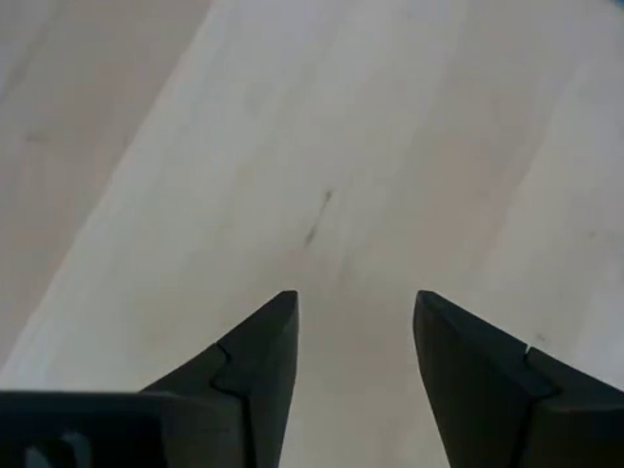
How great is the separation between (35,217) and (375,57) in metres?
0.139

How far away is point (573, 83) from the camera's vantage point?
17.8 cm

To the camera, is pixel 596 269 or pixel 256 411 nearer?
pixel 256 411

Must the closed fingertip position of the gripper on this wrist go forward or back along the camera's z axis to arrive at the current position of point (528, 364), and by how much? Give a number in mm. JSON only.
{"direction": "back", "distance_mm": 41}

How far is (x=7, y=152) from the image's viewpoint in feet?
0.476

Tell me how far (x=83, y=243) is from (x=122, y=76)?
0.063 meters

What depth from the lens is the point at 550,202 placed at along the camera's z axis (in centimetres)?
17.3

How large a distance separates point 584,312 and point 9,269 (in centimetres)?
21.9

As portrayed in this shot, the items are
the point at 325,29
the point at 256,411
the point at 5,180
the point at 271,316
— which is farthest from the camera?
the point at 325,29

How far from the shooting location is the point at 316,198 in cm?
16.0

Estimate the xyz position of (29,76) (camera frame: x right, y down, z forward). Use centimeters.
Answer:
(-10.1, -5.6, 14.8)

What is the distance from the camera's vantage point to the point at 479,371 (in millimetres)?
68

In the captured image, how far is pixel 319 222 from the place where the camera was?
160 mm

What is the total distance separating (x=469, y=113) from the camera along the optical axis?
0.171m

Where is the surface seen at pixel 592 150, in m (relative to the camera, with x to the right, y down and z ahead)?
(0.118, -0.035, 0.178)

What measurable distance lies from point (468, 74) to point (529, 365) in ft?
0.453

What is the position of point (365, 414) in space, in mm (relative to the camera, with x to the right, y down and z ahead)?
(20, 68, 157)

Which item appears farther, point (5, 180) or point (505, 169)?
point (505, 169)

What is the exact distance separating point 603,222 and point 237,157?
0.153 metres

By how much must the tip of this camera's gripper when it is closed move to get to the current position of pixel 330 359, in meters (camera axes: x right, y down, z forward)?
(-0.002, 0.027, 0.047)

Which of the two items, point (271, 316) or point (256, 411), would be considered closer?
point (256, 411)

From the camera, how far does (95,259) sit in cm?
14.7

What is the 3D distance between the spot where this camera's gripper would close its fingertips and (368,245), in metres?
0.056

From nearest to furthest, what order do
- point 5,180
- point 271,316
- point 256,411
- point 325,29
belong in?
point 256,411
point 271,316
point 5,180
point 325,29

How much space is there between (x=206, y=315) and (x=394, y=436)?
3.33 inches

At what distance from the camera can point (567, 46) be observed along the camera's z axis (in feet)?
0.588

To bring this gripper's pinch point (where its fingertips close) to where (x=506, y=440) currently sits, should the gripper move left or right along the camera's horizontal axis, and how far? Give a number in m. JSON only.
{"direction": "right", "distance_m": 0.018}
